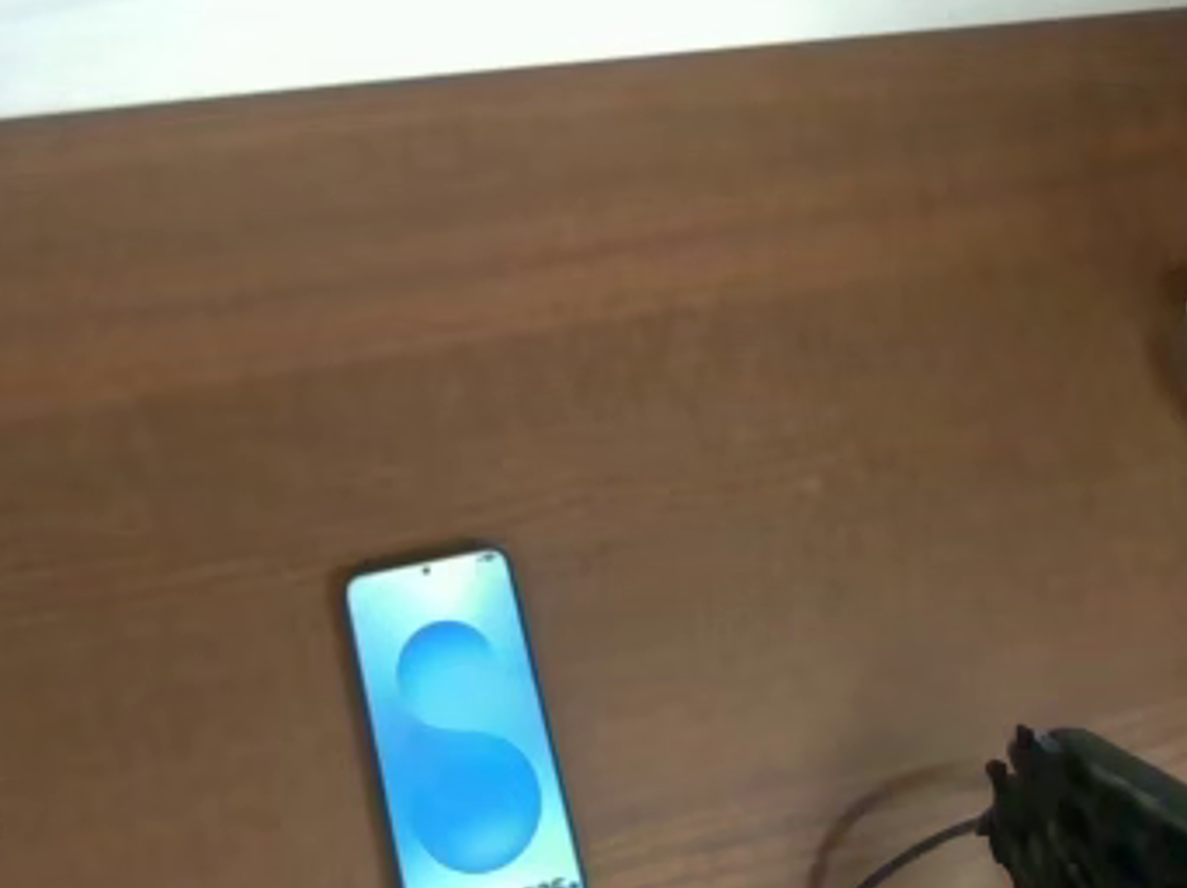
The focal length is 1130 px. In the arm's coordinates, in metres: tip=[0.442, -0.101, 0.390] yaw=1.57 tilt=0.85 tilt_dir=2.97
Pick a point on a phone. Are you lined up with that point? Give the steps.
Phone: at (439, 633)
Going straight down, the gripper lands at: (310, 819)
Error right in the picture ≈ 0.050 m
Error up in the picture ≈ 0.077 m
Picture right, in the arm's axes = (cos(yaw), sin(yaw)) = (cos(1.57), sin(1.57)) = (0.001, 1.000)
Picture up, in the arm's axes = (-sin(yaw), cos(yaw)) = (-1.000, 0.001)
Move = error right · picture right + error up · picture up = 0.050 · (0.001, 1.000) + 0.077 · (-1.000, 0.001) = (-0.077, 0.050) m
New position = tip + move = (0.442, -0.101) + (-0.077, 0.050) = (0.365, -0.051) m
Length of the move = √((-0.077)² + 0.050²) = 0.092 m
Lined up (within 0.02 m)? 0.092 ≥ 0.02, so no
